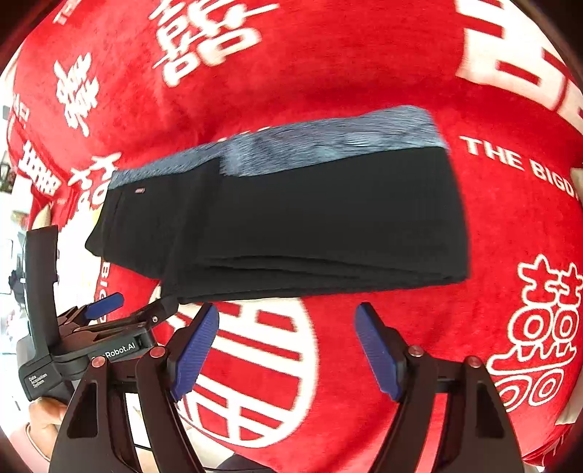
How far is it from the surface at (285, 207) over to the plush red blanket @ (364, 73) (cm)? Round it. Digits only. 17
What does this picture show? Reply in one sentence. A dark garment with a grey band lies folded on a red cloth with white printed characters, with black, blue-tipped gripper parts at the bottom and left.
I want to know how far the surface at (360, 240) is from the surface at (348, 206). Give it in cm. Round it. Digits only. 3
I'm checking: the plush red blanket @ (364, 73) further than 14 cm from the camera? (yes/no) yes
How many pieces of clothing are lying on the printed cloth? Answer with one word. One
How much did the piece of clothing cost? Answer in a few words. Can't tell from the photo.
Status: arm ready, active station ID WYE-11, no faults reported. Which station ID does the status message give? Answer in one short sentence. The active station ID is WYE-11.
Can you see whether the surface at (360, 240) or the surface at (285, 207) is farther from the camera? surface at (285, 207)
